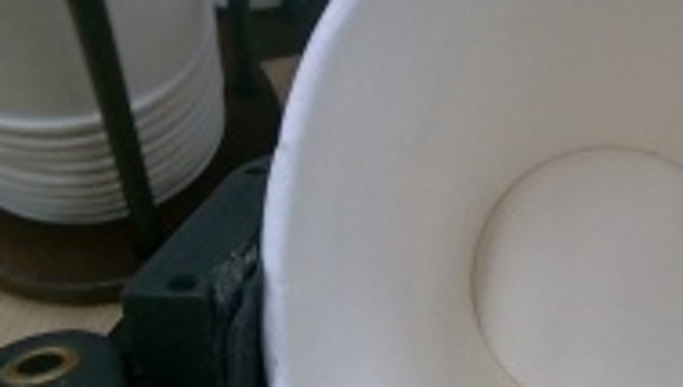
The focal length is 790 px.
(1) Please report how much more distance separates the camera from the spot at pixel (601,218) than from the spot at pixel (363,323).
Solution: 3.6 cm
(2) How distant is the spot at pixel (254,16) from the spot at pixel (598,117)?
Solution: 19.7 cm
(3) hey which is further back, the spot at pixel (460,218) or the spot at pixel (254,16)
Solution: The spot at pixel (254,16)
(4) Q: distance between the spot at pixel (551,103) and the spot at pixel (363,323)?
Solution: 4.4 cm
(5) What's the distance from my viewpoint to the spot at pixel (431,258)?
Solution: 11.0 cm
